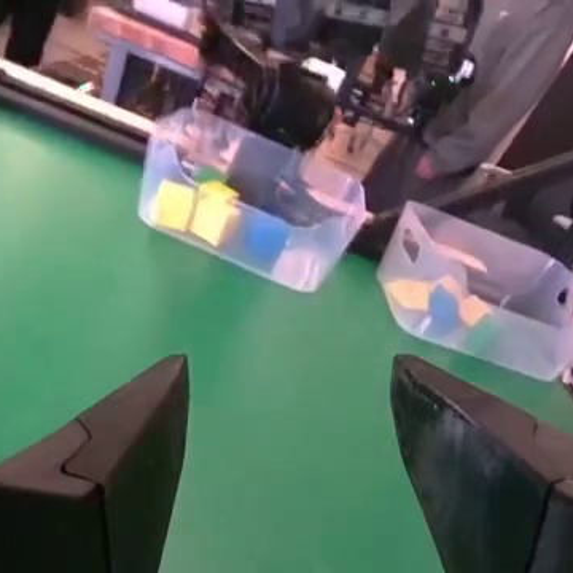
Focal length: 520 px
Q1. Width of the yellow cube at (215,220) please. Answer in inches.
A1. 1.4

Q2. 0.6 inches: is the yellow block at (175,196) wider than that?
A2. Yes

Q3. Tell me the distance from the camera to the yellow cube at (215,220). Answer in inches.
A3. 17.2

